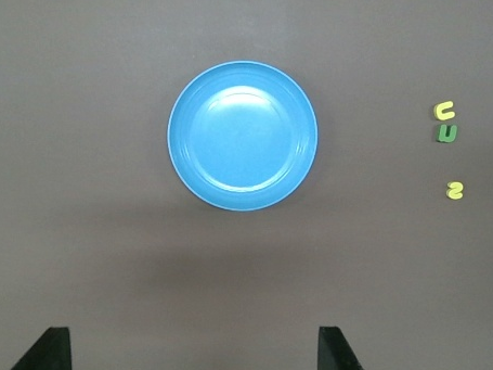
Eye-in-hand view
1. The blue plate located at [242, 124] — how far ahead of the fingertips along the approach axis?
It's 41.5 centimeters.
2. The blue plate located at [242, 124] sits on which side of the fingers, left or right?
I'd say right.
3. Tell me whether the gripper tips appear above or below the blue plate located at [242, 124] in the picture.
In the picture, the gripper tips are below the blue plate located at [242, 124].
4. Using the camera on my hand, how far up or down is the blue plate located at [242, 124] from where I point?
Shift 9.8 centimeters up to line up.
